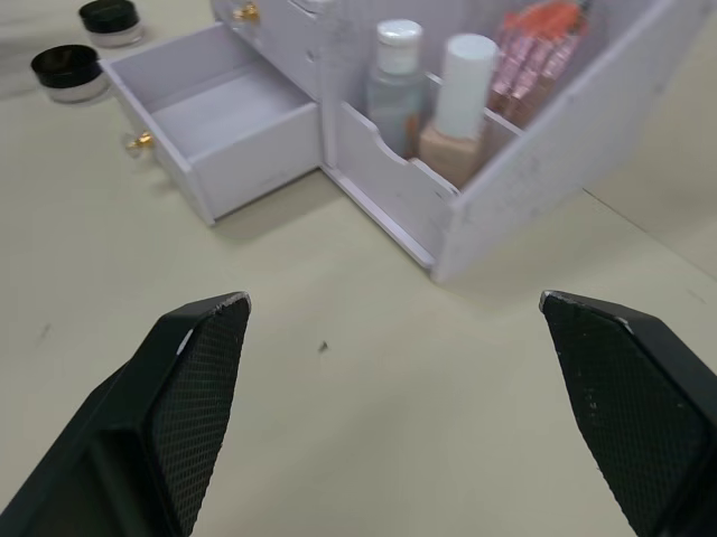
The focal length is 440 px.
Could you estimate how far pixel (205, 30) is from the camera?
13.6 inches.

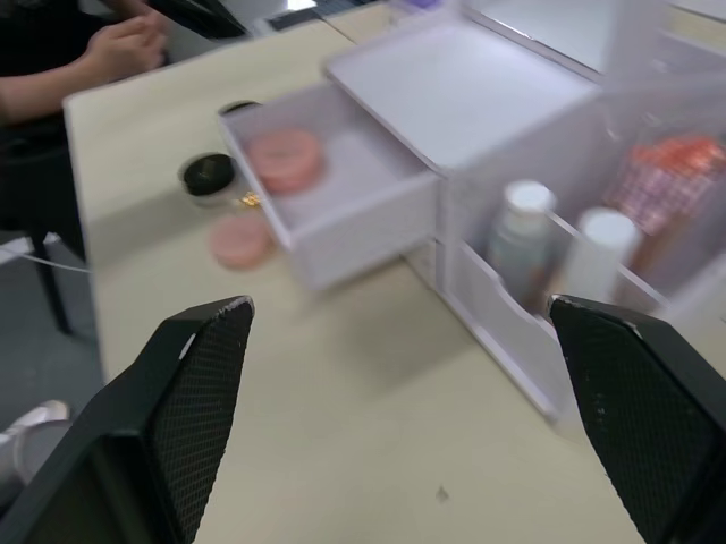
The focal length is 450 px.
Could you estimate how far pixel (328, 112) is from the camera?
13.8 inches.

